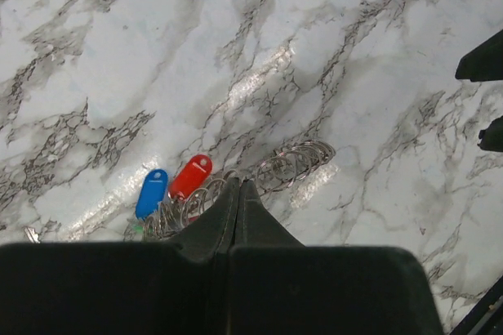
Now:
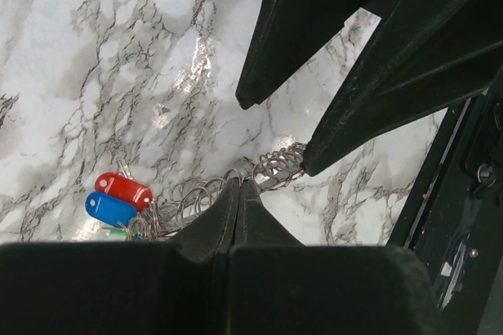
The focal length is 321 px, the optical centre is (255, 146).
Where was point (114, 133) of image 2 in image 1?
[223, 168]
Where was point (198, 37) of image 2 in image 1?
[321, 97]
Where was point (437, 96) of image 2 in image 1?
moved
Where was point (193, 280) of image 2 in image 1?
on the gripper
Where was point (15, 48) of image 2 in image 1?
[164, 71]
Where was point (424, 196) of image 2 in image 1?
[490, 307]
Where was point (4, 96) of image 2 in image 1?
[143, 112]
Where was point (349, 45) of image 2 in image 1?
[461, 137]
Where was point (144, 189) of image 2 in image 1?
hidden
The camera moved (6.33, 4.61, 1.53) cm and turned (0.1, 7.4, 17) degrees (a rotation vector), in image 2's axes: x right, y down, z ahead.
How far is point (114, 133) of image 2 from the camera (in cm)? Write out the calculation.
Same point in image 1: (223, 168)
Lens distortion: small
Corrected for the turn = (223, 168) rotated by (-0.1, -7.4, -17) degrees = (189, 184)
Shift in x = 189 − 114 = 75 px
Pixels from centre = 189 − 255 = -66 px
Depth = (focal length × move right − pixels from centre × move ahead) / shift = (321 × 6.33 − (-66) × 1.53) / 75 = (2031.93 − (-100.98)) / 75 = 2132.91 / 75 = 28.4 cm
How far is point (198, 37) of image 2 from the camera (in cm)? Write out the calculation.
Same point in image 1: (321, 97)
Lens distortion: small
Corrected for the turn = (321, 97) rotated by (-0.1, -7.4, -17) degrees = (263, 87)
Shift in x = 263 − 198 = 65 px
Pixels from centre = 263 − 255 = 8 px
Depth = (focal length × move right − pixels from centre × move ahead) / shift = (321 × 6.33 − 8 × 1.53) / 65 = (2031.93 − 12.24) / 65 = 2019.69 / 65 = 31.1 cm
